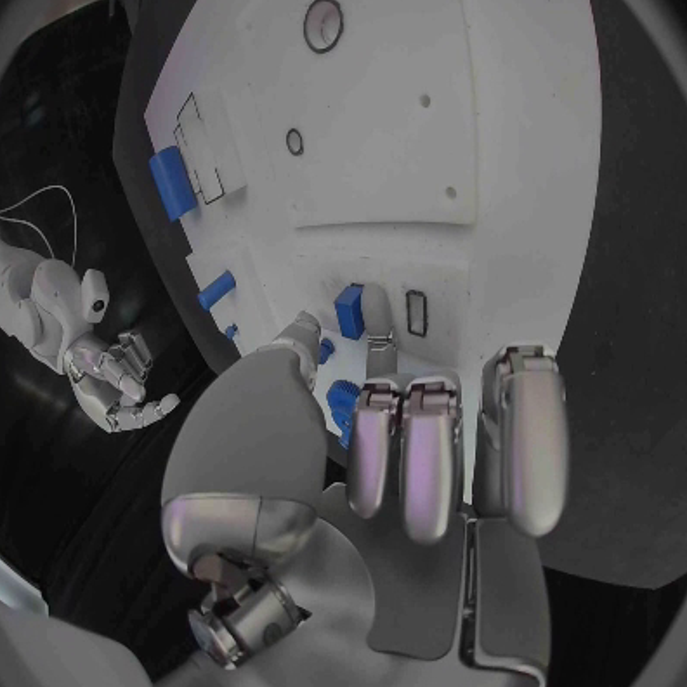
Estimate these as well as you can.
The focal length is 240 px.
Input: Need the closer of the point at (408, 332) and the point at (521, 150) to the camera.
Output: point at (521, 150)
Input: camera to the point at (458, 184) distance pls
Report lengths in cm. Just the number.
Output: 8
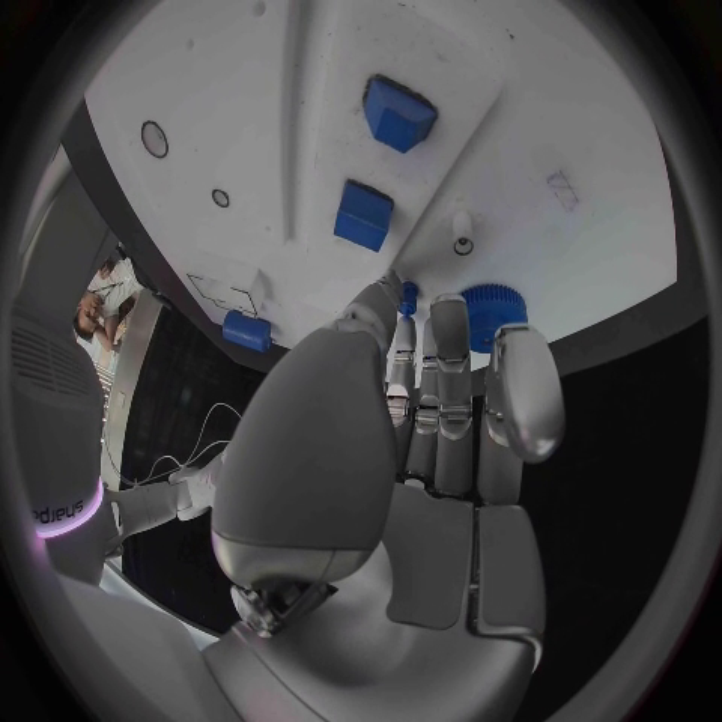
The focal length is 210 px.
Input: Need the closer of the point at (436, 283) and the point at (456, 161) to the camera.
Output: point at (456, 161)
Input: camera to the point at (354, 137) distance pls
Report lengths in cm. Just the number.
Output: 6
